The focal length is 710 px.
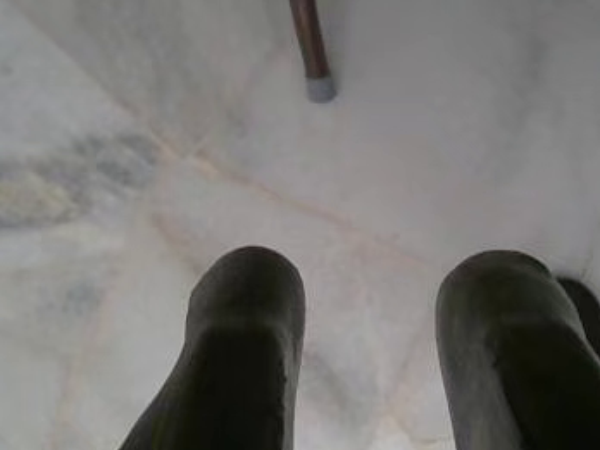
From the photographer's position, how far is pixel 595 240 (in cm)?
56.7

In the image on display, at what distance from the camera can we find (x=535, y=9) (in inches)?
22.42

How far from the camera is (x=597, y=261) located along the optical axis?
567 mm

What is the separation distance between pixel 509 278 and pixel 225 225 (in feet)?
1.830

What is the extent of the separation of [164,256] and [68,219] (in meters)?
0.101

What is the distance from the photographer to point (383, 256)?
0.606 m

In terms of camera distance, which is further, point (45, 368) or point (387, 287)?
point (45, 368)

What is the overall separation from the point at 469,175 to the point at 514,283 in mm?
513

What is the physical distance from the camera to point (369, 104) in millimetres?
602

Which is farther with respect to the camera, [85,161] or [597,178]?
[85,161]

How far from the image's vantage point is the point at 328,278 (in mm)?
619

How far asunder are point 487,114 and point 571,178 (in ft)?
0.281

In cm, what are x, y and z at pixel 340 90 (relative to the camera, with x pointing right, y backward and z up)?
(3.4, -60.8, 11.4)

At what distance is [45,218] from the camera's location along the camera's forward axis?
67.7cm

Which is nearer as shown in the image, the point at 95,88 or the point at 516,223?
the point at 516,223

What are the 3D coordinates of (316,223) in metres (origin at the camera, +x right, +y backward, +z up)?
(0.014, -0.619, 0.001)

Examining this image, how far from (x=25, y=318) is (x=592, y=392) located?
2.265ft

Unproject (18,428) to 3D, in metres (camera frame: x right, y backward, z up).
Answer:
(-0.277, -0.695, -0.200)

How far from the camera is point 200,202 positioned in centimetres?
64.3

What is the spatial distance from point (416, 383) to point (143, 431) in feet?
1.825

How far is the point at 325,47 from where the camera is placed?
60.8 cm
